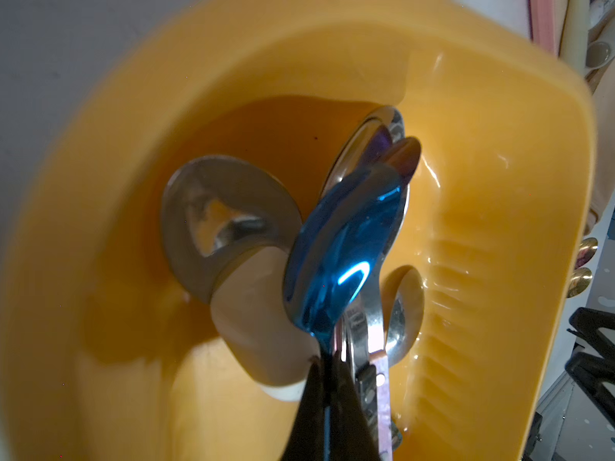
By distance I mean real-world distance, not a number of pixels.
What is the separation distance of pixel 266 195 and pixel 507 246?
11.8 cm

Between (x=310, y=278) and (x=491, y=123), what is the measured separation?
91 millimetres

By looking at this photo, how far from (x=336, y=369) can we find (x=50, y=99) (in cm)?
10.6

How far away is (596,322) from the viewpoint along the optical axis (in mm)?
165

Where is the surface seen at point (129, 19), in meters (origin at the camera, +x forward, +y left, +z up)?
(0.072, 0.047, 0.053)

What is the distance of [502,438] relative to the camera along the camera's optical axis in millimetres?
133

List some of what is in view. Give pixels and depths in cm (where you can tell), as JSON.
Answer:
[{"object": "shallow yellow plastic storage box", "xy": [537, 190], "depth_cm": 10.3}, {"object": "blue metallic spoon", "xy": [341, 256]}]

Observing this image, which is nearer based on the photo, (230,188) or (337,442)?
(337,442)

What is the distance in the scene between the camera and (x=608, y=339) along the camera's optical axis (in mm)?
156

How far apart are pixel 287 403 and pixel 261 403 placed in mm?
14

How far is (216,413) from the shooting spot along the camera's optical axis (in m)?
0.11

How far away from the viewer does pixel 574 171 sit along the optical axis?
90 mm

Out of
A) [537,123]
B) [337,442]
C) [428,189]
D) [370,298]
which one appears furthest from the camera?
[428,189]

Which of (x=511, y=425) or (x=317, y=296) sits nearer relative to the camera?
(x=317, y=296)

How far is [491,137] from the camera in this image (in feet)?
0.33

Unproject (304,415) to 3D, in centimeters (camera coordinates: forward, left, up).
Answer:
(6.9, 0.1, -4.5)

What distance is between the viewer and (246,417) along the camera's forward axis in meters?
0.12

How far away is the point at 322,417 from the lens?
0.223 feet
